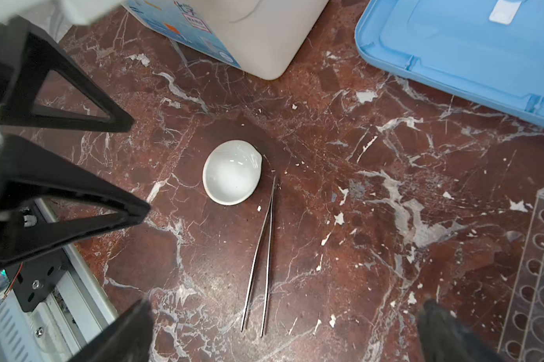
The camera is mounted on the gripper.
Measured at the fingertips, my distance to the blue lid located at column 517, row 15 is 332 millimeters.
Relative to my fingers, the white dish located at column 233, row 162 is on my left.
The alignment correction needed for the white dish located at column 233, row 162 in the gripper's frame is 50 millimeters to the left and 44 millimeters down.
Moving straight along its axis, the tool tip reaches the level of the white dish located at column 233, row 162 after 194 millimeters.
